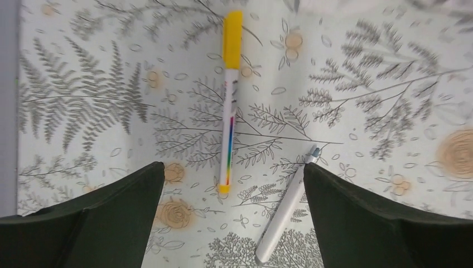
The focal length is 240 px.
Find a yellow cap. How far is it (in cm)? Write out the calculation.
Position in the image: (233, 19)
Edges: (222, 39), (240, 40)
Apparent size = √((240 - 222)² + (40 - 39)²) = 18 px
Actual size ≈ 1.4 cm
Distance = focal length × actual size / apparent size = 240 × 1.4 / 18 = 18.7 cm
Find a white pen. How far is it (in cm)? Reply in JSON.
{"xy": [294, 192], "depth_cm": 20.0}
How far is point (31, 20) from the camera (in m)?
0.205
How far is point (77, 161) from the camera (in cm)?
22.1
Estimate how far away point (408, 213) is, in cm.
7.3
